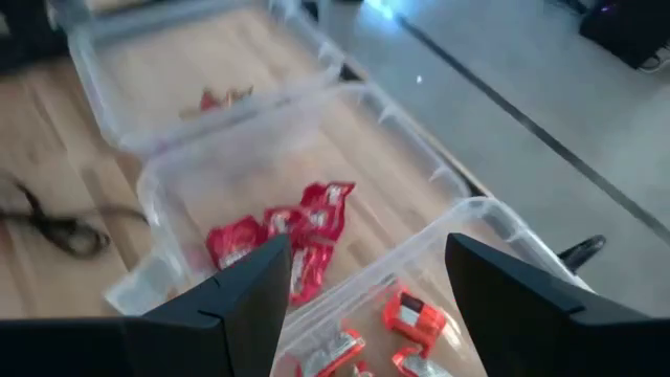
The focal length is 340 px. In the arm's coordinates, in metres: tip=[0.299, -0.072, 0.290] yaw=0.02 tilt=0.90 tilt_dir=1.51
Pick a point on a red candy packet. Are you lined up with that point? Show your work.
Red candy packet: pixel (233, 239)
Spot straight below the gripper: (325, 347)
Offset right in the picture ≈ -0.111 m
Offset up in the picture ≈ 0.114 m
Picture right, in the arm's axes = (cos(yaw), sin(yaw)) = (cos(0.02), sin(0.02)) = (1.000, 0.020)
Picture up, in the arm's axes = (-sin(yaw), cos(yaw)) = (-0.020, 1.000)
Move = offset right × picture right + offset up × picture up = -0.111 × (1.000, 0.020) + 0.114 × (-0.020, 1.000) = (-0.113, 0.112) m
New position = tip + move = (0.299, -0.072) + (-0.113, 0.112) = (0.186, 0.040) m
Distance to move = √((-0.113)² + 0.112²) = 0.159 m
Lined up (within 0.02 m)? 0.159 ≥ 0.02, so no
